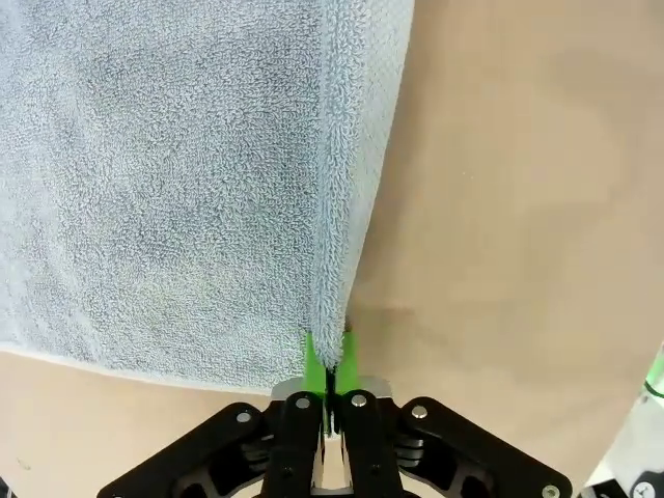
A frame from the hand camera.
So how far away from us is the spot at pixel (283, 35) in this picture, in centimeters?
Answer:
11.0 centimeters
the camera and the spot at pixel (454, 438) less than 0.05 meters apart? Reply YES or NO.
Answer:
NO
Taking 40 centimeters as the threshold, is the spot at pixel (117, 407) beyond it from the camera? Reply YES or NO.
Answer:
NO
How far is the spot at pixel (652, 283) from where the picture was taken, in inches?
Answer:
5.5 inches
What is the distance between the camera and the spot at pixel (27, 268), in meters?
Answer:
0.147 meters
